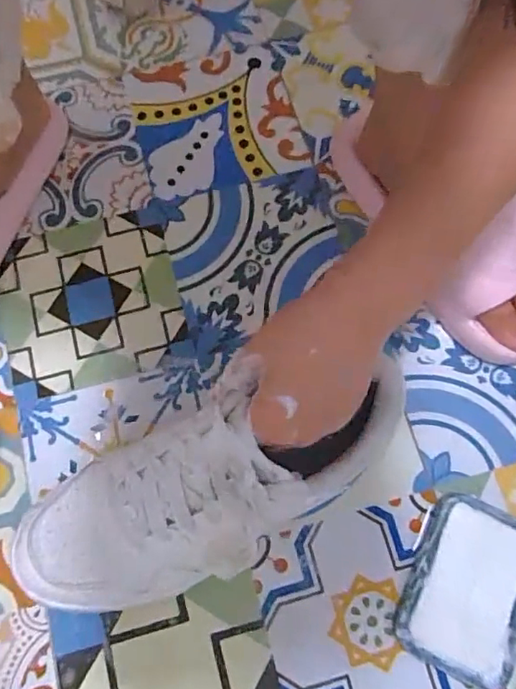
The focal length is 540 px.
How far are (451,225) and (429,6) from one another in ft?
0.40

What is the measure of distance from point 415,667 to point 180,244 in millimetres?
376

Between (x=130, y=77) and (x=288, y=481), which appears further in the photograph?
(x=130, y=77)

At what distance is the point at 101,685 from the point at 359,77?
56.6 cm

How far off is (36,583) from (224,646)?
0.14m

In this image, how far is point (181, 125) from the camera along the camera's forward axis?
1.697 ft

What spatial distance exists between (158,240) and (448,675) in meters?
0.40

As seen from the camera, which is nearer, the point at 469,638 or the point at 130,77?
the point at 469,638

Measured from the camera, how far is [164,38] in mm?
543

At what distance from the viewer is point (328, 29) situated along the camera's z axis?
1.856ft

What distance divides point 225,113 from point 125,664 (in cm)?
47.4

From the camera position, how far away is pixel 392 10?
1.005ft

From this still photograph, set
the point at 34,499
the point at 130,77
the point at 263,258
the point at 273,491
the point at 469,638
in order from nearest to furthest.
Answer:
the point at 273,491
the point at 469,638
the point at 34,499
the point at 263,258
the point at 130,77

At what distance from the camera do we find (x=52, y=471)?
16.54 inches

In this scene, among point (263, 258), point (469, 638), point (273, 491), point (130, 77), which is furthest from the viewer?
point (130, 77)

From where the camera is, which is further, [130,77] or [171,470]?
[130,77]

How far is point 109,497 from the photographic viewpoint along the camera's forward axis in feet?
1.18

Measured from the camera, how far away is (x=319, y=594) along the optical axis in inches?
15.78

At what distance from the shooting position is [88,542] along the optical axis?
0.35 m

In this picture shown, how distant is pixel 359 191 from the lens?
1.595ft

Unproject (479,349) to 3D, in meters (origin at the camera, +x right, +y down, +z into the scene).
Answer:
(0.179, 0.004, 0.444)

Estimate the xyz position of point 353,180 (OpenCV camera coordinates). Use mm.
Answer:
(86, -148, 492)

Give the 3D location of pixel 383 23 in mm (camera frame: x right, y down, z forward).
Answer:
(72, -186, 316)
